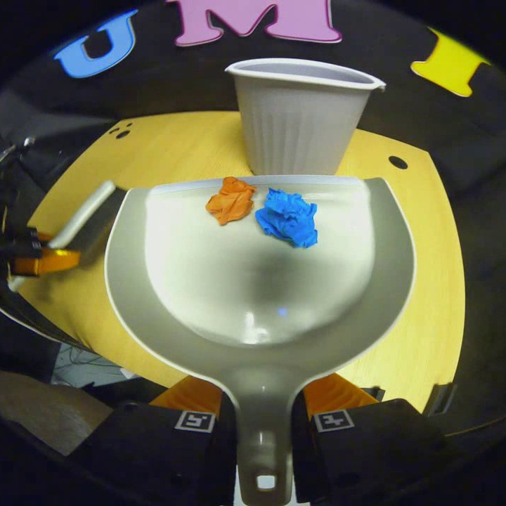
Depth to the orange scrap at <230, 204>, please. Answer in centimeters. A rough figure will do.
17

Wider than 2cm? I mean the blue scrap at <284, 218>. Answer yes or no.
yes

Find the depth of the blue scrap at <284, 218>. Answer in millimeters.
163

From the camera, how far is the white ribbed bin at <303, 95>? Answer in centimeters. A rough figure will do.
19

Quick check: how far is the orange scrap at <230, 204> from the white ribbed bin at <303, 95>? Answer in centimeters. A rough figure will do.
17

